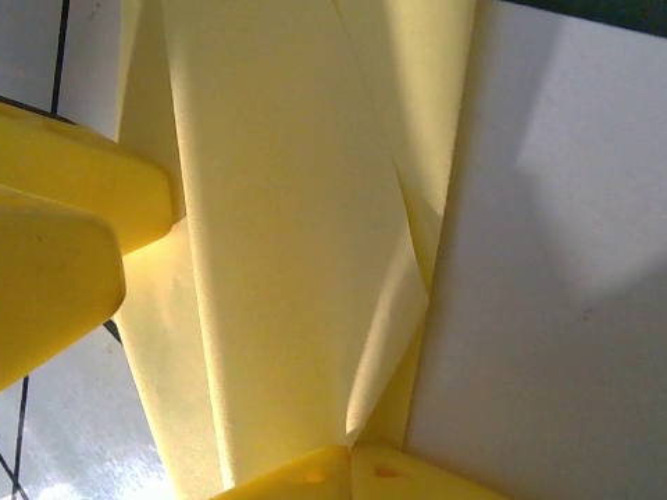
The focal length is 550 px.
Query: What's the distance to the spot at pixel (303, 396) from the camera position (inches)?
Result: About 3.8 inches.
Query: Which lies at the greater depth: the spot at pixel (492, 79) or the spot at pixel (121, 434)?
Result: The spot at pixel (121, 434).
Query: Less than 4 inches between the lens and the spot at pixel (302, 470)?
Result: Yes.
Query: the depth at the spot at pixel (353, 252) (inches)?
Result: About 3.4 inches.
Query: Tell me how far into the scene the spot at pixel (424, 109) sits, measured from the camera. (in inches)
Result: About 3.2 inches.
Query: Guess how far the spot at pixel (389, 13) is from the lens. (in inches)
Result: About 3.3 inches.
